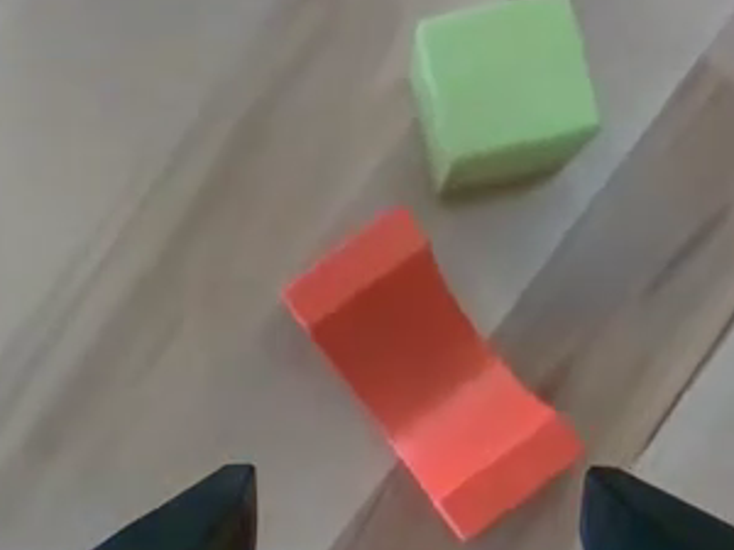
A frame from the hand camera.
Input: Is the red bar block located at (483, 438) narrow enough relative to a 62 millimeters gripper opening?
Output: Yes
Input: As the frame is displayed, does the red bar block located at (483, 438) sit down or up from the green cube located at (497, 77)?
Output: down
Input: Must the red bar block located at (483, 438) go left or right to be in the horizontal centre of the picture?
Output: left
